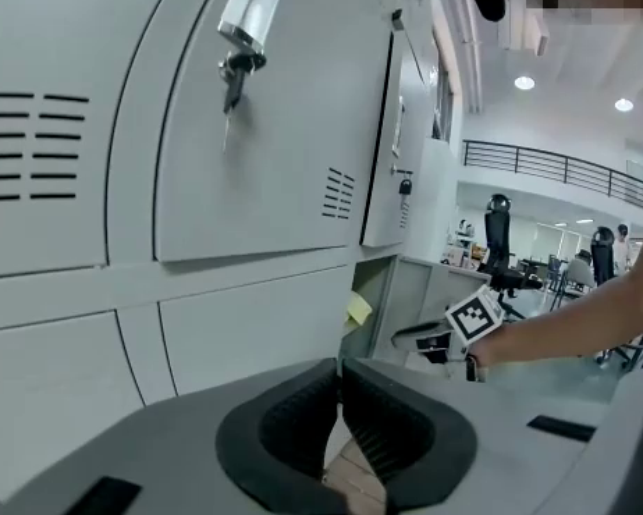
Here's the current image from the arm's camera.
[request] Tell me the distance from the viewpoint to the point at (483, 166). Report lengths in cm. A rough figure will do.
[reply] 465 cm
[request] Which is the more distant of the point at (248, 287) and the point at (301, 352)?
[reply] the point at (301, 352)
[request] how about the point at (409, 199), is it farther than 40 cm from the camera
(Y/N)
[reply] Y
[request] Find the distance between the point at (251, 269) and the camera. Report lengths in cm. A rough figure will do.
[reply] 20 cm
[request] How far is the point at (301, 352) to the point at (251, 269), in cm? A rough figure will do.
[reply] 18 cm
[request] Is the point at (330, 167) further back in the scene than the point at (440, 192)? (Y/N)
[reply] N
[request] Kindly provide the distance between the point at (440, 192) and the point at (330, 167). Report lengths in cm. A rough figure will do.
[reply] 52 cm
